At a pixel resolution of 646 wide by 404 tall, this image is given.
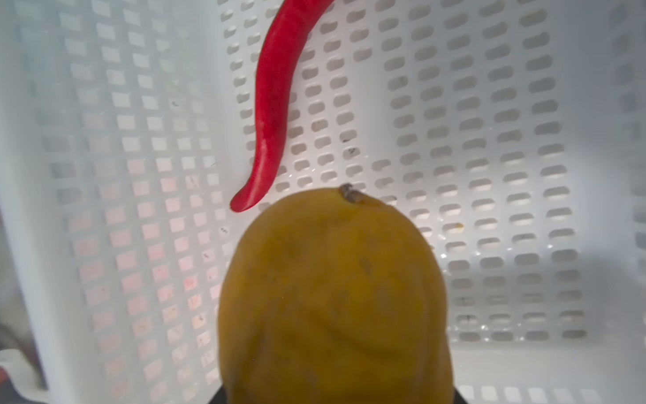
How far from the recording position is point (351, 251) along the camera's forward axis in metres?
0.064

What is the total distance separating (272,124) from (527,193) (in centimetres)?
13.8

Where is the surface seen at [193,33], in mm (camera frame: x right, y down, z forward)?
(-84, -102, 198)

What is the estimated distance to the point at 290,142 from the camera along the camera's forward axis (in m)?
0.189

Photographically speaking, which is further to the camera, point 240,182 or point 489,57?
point 240,182

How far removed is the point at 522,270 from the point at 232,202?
170 mm

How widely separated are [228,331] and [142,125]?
5.40 inches

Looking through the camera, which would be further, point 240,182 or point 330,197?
point 240,182

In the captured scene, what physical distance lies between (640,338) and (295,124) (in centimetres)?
19.4

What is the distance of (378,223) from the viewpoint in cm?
6.8

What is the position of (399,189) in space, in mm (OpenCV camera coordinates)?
(44, -6, 168)

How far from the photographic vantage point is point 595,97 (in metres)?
0.127

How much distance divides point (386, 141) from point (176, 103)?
125 mm

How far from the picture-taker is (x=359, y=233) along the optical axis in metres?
0.066

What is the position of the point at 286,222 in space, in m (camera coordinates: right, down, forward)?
(-0.008, 0.005, 0.069)

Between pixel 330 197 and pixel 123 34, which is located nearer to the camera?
pixel 330 197

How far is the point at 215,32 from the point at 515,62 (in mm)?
179

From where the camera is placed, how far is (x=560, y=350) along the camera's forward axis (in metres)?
0.145

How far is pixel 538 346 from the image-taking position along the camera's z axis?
14.9 cm

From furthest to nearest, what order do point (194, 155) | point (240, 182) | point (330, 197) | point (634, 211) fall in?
point (240, 182), point (194, 155), point (634, 211), point (330, 197)

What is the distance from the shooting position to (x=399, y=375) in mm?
60

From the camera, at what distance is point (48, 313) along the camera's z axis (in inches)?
4.87

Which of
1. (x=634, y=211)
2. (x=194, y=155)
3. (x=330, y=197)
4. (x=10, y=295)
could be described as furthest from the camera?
(x=10, y=295)
